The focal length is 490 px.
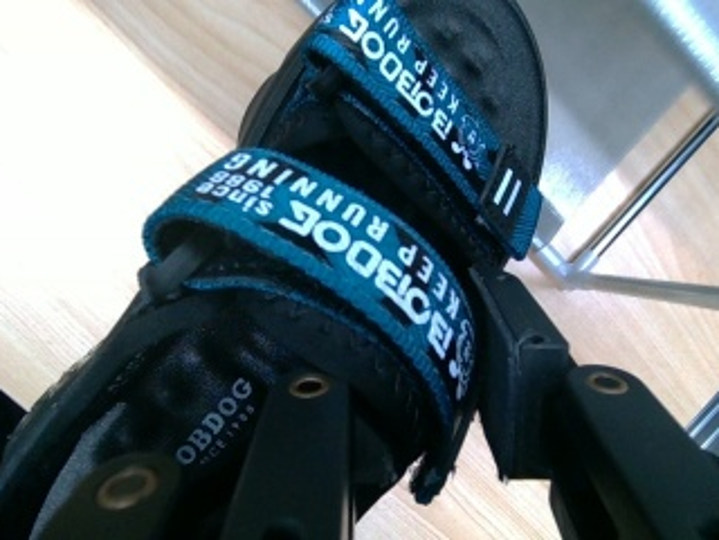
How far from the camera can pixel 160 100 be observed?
0.286m

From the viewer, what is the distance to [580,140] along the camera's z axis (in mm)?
305

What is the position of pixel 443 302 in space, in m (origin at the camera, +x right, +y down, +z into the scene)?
(0.014, 0.005, 0.079)

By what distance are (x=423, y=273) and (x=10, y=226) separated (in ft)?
0.949

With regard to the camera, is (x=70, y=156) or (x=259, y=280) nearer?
(x=259, y=280)

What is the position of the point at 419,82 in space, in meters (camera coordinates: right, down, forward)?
(0.011, -0.034, 0.089)

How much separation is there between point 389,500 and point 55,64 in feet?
1.054

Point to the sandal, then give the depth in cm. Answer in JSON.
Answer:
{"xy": [365, 257], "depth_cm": 7.3}

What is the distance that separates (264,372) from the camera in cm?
7.9

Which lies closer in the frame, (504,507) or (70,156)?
(70,156)

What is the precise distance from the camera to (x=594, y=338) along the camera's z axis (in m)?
0.316

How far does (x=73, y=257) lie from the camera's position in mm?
285

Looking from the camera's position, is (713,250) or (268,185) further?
(713,250)

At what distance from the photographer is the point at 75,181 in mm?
284

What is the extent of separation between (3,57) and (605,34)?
355mm

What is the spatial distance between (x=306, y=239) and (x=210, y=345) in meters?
0.025

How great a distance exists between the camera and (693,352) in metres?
0.323

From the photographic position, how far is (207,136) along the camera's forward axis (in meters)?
0.289
